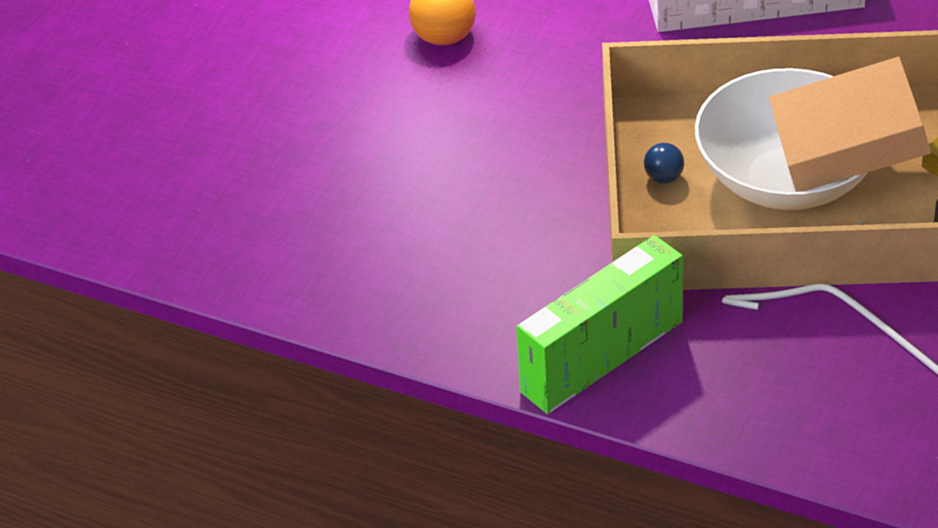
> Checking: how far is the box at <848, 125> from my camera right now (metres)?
2.48 m
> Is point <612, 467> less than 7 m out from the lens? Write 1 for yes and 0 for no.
1
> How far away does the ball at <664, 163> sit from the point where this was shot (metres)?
2.56 m
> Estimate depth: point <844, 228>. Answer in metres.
2.42 m
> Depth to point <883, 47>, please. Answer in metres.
2.64 m
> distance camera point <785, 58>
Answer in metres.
2.65 m
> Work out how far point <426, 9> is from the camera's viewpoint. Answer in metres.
2.73 m
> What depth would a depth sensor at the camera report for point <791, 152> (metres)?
2.48 m
